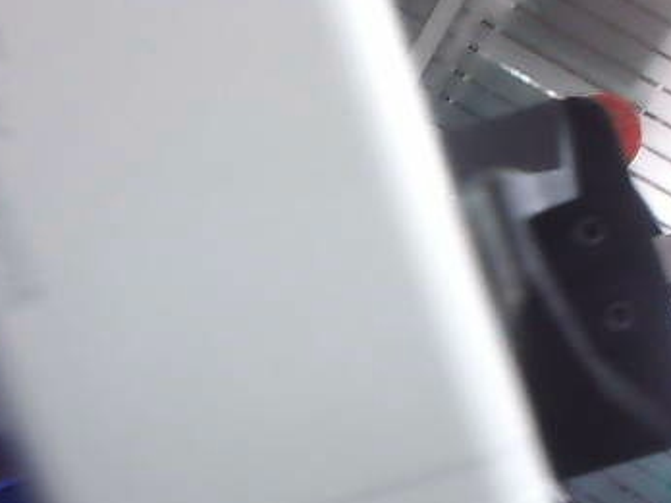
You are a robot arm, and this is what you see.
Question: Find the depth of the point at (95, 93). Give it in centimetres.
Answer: The point at (95, 93) has a depth from the camera of 6.9 centimetres.

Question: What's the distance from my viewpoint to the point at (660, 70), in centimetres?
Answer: The photo places the point at (660, 70) at a depth of 179.9 centimetres.

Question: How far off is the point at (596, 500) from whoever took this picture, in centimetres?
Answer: From the lens, the point at (596, 500) is about 180.0 centimetres away.

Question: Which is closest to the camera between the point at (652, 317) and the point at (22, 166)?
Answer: When the point at (652, 317) and the point at (22, 166) are compared by distance to the camera, the closer is the point at (22, 166).

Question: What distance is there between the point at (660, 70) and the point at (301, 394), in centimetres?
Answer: The real-world distance between the point at (660, 70) and the point at (301, 394) is approximately 189.3 centimetres.

